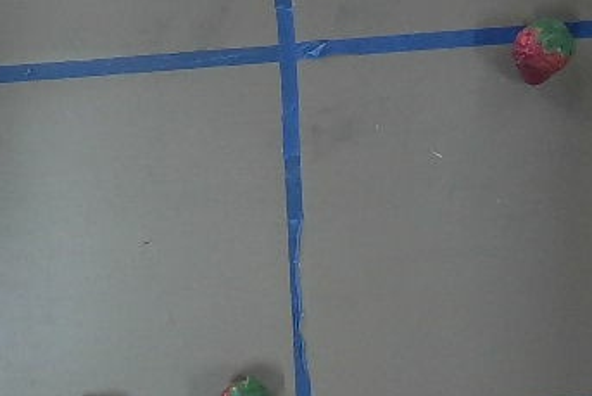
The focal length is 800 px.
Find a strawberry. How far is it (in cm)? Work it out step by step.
Position in the image: (544, 42)
Edges: (517, 65), (568, 31)
Size in the image = √((568 - 517)² + (65 - 31)²) = 61 px
True size ≈ 3.2 cm
Distance = focal length × true size / size in the image = 800 × 3.2 / 61 = 42.0 cm
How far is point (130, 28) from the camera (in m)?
0.469
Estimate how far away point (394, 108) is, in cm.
48.1
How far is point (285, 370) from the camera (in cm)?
51.4
